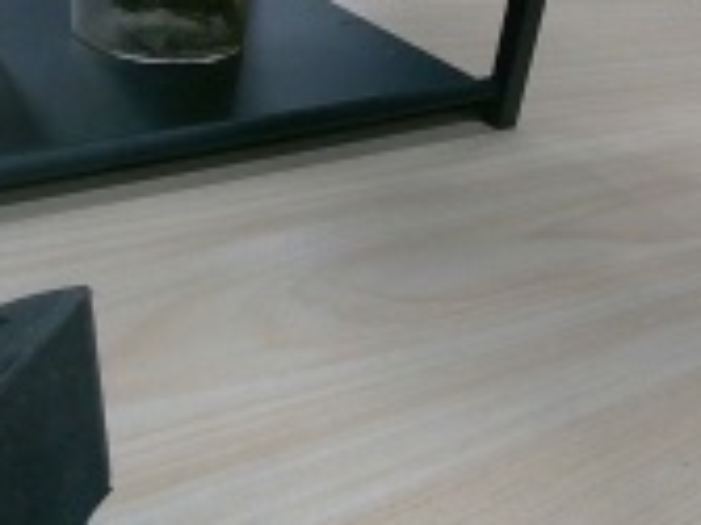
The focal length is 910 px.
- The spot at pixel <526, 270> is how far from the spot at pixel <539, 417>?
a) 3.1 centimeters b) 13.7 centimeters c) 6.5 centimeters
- c) 6.5 centimeters
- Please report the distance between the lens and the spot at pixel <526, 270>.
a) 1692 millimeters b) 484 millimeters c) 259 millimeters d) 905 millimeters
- c) 259 millimeters
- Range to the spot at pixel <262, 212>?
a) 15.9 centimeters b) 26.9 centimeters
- b) 26.9 centimeters
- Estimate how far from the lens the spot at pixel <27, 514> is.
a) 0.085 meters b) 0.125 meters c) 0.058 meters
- a) 0.085 meters
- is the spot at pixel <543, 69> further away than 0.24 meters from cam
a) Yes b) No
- a) Yes
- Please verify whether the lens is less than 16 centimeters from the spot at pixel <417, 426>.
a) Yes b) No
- b) No
